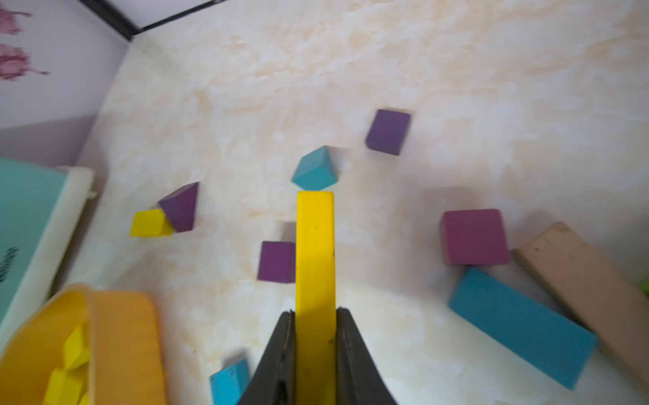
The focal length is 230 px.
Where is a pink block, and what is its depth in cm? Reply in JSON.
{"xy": [474, 239], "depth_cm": 13.3}
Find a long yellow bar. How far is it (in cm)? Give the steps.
Location: (314, 248)
Edge pixels: (296, 298), (335, 298)
Size in pixels = 335 - 296 = 39 px
Real size: about 1.4 cm
Depth = focal length * real size / size in pixels = 230 * 1.4 / 39 = 8.3 cm
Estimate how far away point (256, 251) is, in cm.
22.5
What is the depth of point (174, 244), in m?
0.271
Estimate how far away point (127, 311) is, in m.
0.220
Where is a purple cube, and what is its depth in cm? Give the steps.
Location: (386, 137)
Edge pixels: (371, 125), (405, 136)
Size in pixels = sqrt((405 - 371)^2 + (136 - 125)^2) = 36 px
Real size: about 2.9 cm
Depth = focal length * real size / size in pixels = 230 * 2.9 / 36 = 18.5 cm
